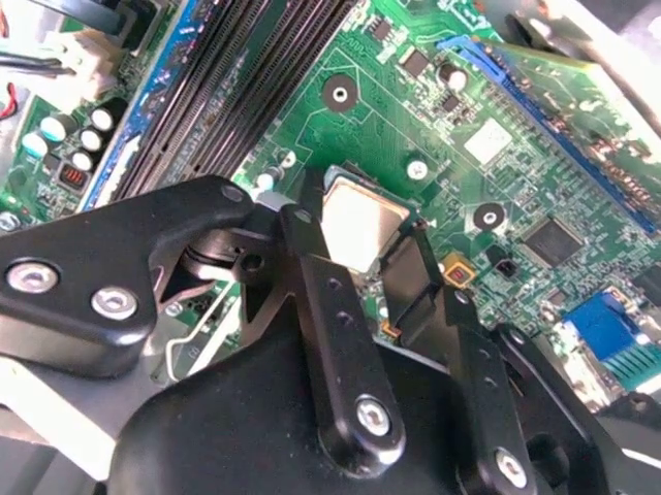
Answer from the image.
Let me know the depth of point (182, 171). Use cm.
Roughly 14.7 cm.

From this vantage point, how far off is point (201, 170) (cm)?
Roughly 14.7 cm.

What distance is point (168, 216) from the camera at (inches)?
Roughly 3.5 in.

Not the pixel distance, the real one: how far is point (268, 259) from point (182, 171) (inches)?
Roughly 2.4 in.

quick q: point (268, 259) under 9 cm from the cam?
No.

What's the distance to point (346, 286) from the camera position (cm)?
Roughly 9.0 cm.

